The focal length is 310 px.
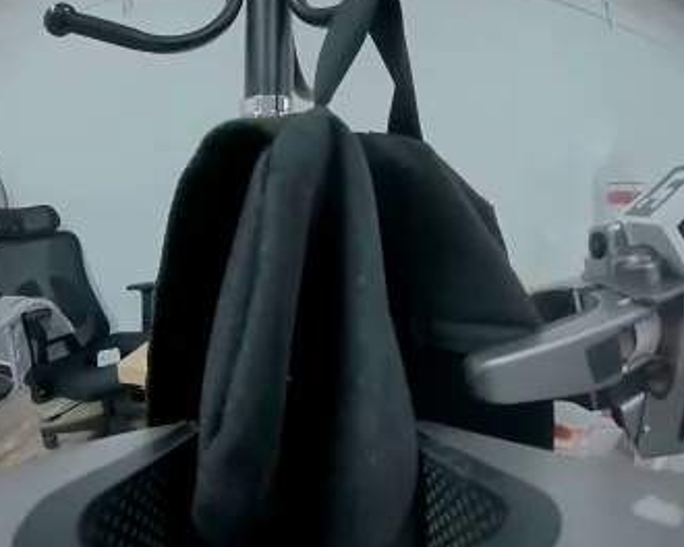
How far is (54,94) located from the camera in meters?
1.019

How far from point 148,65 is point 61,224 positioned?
862 millimetres

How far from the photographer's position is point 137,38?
0.133 metres

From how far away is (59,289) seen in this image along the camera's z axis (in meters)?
0.984

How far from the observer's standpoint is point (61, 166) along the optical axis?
42.60 inches

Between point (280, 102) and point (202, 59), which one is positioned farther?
point (202, 59)

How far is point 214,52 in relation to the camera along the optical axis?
1098 mm

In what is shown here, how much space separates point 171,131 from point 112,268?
0.674m

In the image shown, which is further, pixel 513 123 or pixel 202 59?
pixel 513 123

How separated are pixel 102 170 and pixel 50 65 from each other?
2.368ft

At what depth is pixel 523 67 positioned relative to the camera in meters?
1.222

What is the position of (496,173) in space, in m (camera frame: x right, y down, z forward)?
(0.676, -0.431, 1.290)

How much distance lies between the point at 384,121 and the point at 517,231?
0.751 metres

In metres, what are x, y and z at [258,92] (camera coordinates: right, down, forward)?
(-0.045, -0.103, 0.157)

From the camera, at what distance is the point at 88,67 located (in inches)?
40.36

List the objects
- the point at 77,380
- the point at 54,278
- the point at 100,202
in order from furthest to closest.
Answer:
the point at 100,202 > the point at 54,278 > the point at 77,380

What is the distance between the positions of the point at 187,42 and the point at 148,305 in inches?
50.09

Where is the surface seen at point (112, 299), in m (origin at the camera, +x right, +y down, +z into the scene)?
(-1.053, 0.121, 1.207)

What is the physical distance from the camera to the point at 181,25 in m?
1.059

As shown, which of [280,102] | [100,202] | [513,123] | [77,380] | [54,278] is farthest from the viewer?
[513,123]

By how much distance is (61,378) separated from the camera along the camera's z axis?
0.697 metres

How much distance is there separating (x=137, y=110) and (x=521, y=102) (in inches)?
67.05

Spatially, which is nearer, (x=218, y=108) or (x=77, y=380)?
(x=77, y=380)
